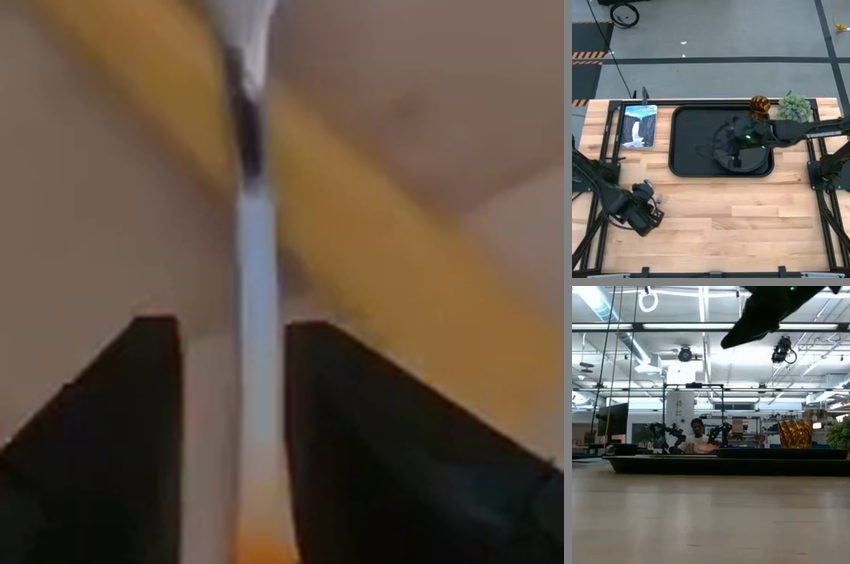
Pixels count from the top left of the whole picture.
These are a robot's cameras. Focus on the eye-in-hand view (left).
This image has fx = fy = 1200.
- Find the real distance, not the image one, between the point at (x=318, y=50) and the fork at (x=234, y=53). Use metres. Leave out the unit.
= 0.012
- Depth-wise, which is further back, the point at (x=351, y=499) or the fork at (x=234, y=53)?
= fork at (x=234, y=53)
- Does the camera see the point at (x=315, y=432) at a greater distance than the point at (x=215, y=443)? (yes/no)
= no
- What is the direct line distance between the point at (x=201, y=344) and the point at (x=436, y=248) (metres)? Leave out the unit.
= 0.036
